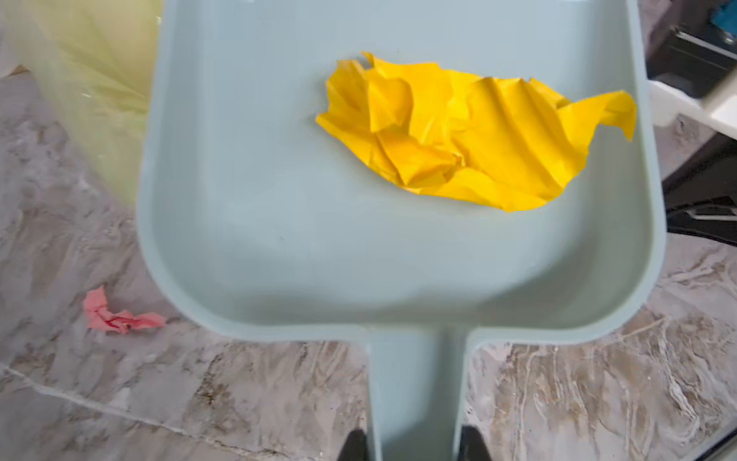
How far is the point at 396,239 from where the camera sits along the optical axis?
0.120m

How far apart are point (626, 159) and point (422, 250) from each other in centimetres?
6.1

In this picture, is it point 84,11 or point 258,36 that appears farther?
point 84,11

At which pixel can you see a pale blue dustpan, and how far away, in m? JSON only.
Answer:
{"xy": [335, 210], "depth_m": 0.121}

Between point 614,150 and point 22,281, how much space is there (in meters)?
0.552

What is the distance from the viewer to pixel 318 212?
0.121 meters

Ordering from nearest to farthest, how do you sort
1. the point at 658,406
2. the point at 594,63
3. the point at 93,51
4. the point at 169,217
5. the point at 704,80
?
the point at 169,217 → the point at 594,63 → the point at 704,80 → the point at 93,51 → the point at 658,406

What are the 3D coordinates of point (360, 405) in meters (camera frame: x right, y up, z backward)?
(-0.004, -0.152, -0.402)

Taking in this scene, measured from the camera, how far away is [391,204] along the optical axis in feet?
0.398

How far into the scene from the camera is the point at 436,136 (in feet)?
0.384

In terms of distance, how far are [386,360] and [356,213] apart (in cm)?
4.5

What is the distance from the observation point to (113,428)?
0.407 meters

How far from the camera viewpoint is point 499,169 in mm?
118

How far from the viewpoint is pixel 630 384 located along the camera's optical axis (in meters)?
0.392

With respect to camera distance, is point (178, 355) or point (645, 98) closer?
point (645, 98)

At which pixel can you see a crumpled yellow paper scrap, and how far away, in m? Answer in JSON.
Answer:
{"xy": [465, 132], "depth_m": 0.119}

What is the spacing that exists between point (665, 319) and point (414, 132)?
43.8cm

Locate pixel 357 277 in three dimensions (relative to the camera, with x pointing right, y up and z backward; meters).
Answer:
(-0.002, -0.012, -0.118)

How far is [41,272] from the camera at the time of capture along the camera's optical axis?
0.471 m
